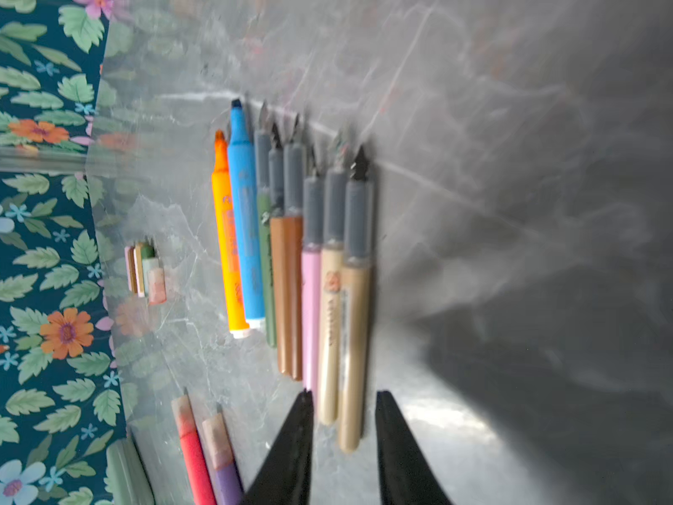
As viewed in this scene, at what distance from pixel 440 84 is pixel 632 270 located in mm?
70

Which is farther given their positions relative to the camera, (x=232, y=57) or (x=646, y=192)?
(x=232, y=57)

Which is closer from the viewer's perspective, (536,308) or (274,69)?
(536,308)

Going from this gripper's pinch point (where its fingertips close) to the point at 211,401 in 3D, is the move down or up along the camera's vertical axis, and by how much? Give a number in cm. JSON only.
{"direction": "down", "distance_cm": 7.9}

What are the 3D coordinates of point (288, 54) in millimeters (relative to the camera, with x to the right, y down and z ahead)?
(-23, -92, 138)

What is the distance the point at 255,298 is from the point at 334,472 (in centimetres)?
9.4

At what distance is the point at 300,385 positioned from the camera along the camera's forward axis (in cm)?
16.3

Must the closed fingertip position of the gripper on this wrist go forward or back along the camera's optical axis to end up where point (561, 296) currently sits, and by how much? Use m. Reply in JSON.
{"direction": "back", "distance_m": 0.021}

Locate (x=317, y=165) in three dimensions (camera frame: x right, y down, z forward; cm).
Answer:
(-0.8, -3.8, 13.2)

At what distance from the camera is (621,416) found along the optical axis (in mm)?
69

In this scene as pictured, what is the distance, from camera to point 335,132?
0.401 feet

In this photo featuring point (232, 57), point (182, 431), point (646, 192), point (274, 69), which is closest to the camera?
point (646, 192)

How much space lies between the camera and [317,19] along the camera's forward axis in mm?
122

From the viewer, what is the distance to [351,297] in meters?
0.11

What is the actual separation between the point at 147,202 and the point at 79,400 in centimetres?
61.2

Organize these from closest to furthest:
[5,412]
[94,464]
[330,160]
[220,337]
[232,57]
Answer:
[330,160] < [232,57] < [220,337] < [5,412] < [94,464]

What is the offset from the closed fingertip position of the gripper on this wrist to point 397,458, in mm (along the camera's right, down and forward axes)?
(13, -3, -29)

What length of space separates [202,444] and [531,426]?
311 millimetres

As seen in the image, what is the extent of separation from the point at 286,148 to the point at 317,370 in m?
0.10

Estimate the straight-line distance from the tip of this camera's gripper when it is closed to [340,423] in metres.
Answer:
0.04

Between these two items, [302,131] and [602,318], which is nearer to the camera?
[602,318]

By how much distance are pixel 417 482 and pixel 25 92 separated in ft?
2.58

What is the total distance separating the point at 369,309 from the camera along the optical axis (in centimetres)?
12.1

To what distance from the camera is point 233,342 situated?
8.53 inches

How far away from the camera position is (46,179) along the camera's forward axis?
0.69m

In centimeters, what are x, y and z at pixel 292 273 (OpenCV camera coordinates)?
(-2.1, 0.9, 14.0)

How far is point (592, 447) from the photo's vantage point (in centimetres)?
7.4
